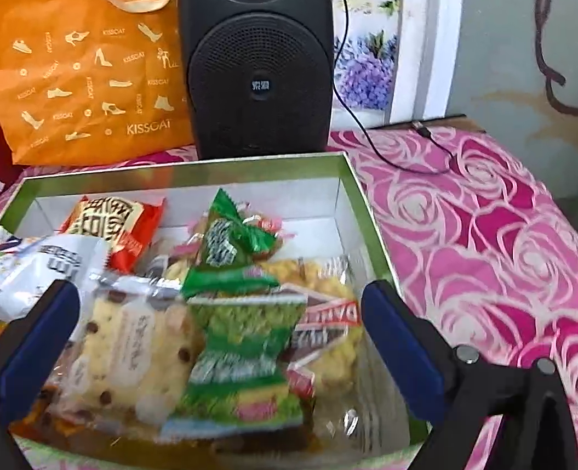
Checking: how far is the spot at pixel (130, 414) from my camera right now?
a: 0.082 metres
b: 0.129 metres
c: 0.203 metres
b: 0.129 metres
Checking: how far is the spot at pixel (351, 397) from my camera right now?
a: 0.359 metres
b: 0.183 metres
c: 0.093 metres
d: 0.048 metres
b: 0.183 metres
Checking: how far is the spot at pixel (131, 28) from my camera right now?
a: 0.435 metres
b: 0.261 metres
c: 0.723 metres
b: 0.261 metres
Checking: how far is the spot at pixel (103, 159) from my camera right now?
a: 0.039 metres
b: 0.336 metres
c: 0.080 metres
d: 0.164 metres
b: 0.336 metres
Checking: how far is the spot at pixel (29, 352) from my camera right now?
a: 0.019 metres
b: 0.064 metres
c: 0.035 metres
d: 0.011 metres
b: 0.064 metres
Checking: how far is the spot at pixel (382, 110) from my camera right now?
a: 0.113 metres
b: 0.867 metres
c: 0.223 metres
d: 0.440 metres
d: 0.440 metres
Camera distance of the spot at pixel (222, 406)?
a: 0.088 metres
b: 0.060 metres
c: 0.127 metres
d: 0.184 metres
c: 0.127 metres
